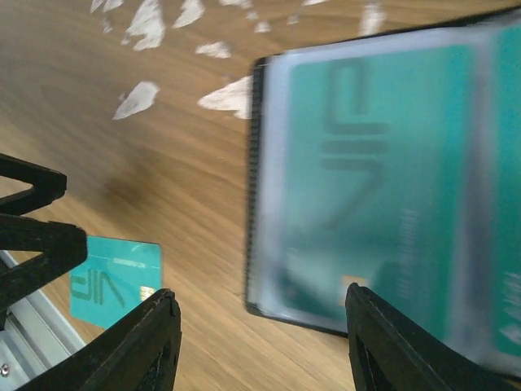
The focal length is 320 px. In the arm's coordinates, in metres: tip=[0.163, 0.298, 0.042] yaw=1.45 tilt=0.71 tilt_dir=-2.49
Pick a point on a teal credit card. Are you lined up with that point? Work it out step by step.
Teal credit card: at (377, 122)
Spot straight below the gripper: (297, 288)
Offset right in the image: about 0.029 m
Offset up in the image: about 0.056 m
Image right, in the arm's axes = (cos(yaw), sin(yaw)) = (cos(1.45), sin(1.45)) = (0.121, 0.993)
Image up, in the arm's axes = (-sin(yaw), cos(yaw)) = (-0.993, 0.121)
Move = offset right * image right + offset up * image up = 0.029 * (0.121, 0.993) + 0.056 * (-0.993, 0.121) = (-0.052, 0.036) m
New position = tip + move = (0.163, 0.298) + (-0.052, 0.036) = (0.111, 0.334) m
Length of the move = sqrt((-0.052)^2 + 0.036^2) = 0.063 m
Lined up (within 0.02 m)? 0.063 >= 0.02, so no
